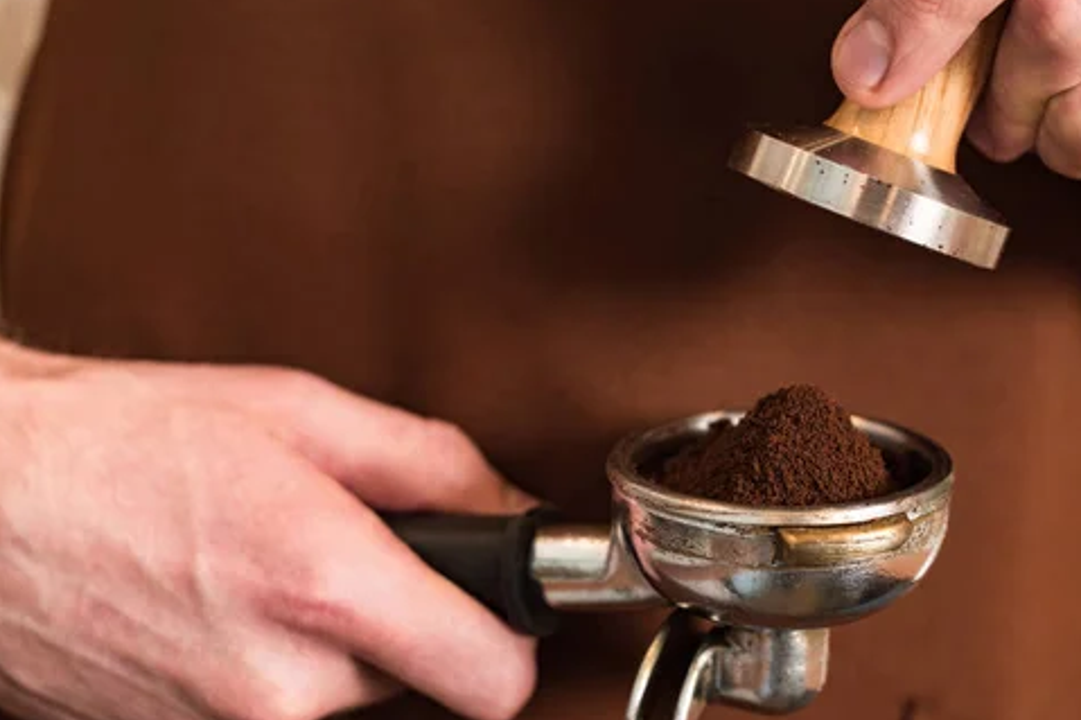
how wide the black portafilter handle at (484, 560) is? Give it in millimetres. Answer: 26 mm
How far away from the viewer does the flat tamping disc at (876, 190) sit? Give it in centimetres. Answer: 43.1 cm
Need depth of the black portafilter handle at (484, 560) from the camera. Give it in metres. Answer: 0.519 m
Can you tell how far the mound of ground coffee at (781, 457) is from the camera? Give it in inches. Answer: 17.2 in
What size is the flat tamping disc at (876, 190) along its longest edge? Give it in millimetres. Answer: 55 mm
